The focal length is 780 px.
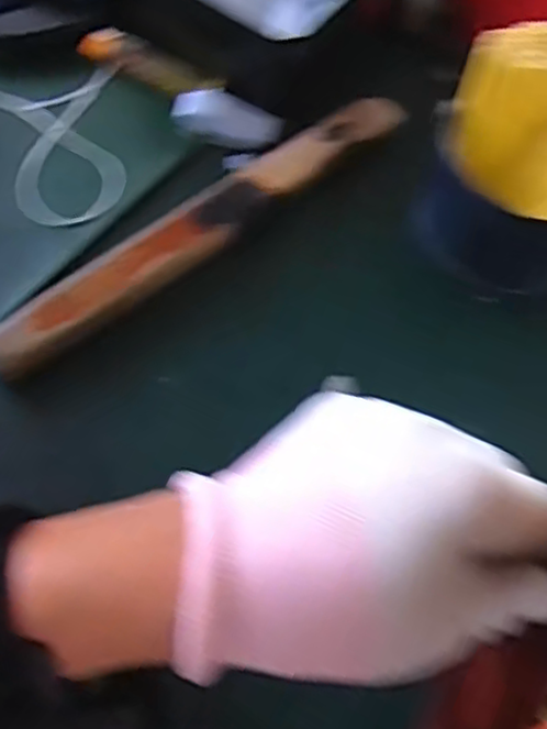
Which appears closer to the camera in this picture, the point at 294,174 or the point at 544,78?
the point at 544,78

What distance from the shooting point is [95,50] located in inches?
18.88

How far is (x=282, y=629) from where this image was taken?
0.781 feet

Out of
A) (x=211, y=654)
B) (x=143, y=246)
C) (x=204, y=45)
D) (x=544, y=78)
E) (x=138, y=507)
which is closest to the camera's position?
(x=211, y=654)

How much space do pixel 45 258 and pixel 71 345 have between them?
5.9cm

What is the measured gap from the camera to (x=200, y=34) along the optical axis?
0.469m

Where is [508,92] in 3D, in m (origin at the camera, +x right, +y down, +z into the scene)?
(0.121, -0.139, 0.390)

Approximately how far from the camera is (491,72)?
1.282 ft

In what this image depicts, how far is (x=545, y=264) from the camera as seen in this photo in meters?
0.441

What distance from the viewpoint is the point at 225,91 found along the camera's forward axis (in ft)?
1.590

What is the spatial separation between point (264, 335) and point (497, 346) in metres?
0.132

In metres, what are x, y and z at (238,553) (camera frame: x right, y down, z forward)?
(-0.010, 0.056, 0.239)

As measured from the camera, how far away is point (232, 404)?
0.425m

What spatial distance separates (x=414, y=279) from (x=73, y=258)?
0.196 m

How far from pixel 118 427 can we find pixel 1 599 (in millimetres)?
184

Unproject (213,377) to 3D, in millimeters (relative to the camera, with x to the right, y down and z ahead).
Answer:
(-33, 7, 425)

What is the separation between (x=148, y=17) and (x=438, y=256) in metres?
0.239

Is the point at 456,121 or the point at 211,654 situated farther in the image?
the point at 456,121

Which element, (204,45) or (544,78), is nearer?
(544,78)

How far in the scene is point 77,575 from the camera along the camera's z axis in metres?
0.244

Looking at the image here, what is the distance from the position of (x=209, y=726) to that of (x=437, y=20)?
472mm

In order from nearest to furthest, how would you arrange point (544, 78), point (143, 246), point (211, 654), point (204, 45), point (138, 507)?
point (211, 654) < point (138, 507) < point (544, 78) < point (143, 246) < point (204, 45)

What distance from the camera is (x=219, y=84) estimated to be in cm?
48.3
